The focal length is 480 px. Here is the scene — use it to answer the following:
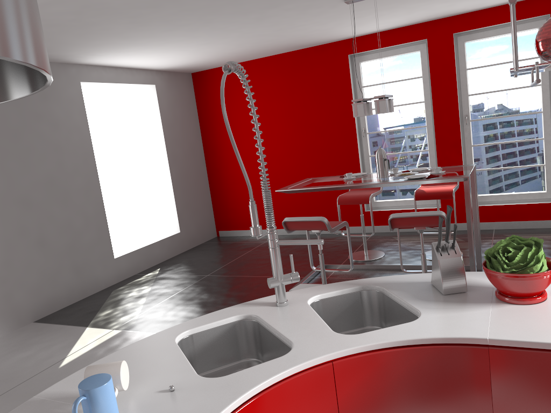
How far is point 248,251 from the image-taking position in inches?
255

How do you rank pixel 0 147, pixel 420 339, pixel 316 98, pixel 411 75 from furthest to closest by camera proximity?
pixel 316 98 > pixel 411 75 > pixel 0 147 > pixel 420 339

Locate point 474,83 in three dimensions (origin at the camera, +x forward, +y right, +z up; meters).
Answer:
(5.78, 2.41, 1.49)

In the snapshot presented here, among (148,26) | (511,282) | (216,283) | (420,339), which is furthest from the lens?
(216,283)

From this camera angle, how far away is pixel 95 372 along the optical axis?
129cm

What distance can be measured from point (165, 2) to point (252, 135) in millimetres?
3603

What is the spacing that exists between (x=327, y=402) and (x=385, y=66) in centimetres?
549

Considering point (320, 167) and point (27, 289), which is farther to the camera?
point (320, 167)

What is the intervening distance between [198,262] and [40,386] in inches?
118

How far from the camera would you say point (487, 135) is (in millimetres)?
5832

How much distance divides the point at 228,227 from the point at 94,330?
3.52 metres

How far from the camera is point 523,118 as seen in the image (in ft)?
18.5

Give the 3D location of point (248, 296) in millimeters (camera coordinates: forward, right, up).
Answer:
(4664, -260, -881)

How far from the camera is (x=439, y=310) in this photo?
161 centimetres

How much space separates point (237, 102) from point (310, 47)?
137cm

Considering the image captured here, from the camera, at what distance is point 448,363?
4.69 ft

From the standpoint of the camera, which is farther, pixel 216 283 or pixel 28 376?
pixel 216 283

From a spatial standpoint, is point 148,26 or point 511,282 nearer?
point 511,282

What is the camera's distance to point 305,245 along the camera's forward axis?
6.38 m

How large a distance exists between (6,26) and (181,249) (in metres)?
6.59

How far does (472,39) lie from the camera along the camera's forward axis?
18.6 feet

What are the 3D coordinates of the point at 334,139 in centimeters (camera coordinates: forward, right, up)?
(657, 81, 92)

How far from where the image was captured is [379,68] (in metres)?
6.23
